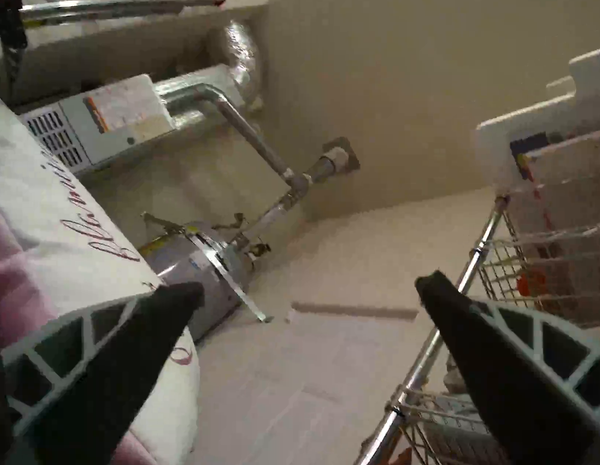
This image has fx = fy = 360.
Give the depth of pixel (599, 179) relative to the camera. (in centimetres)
70.4 centimetres
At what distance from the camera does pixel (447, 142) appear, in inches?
86.6 inches
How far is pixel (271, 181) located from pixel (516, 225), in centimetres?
246.8 centimetres
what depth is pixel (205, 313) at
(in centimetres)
219.6 centimetres
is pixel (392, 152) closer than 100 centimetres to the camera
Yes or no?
No
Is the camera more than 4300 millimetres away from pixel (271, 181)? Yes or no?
No
